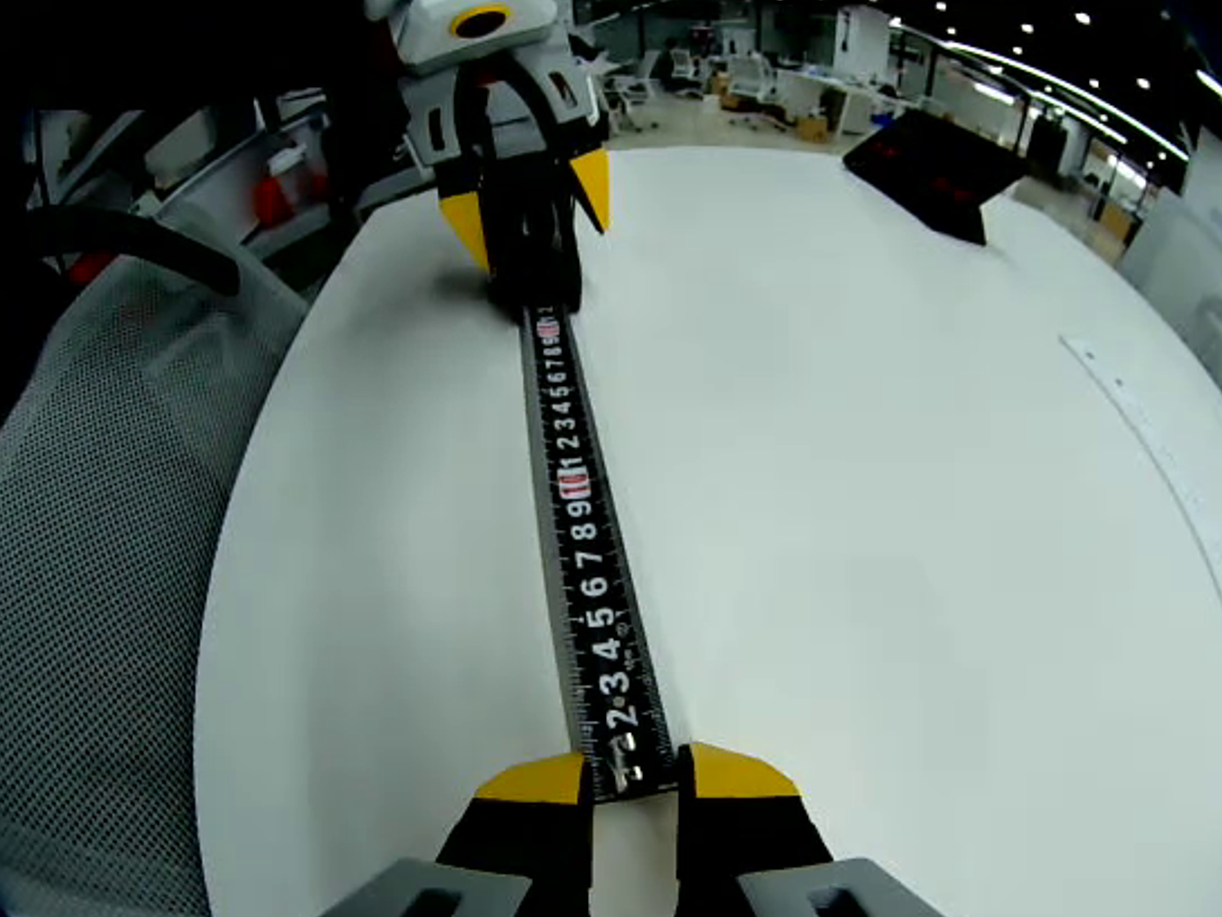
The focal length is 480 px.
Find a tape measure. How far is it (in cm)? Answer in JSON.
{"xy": [609, 679], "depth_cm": 12.5}
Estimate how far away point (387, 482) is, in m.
0.188
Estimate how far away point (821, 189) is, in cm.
36.9
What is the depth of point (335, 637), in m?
0.150
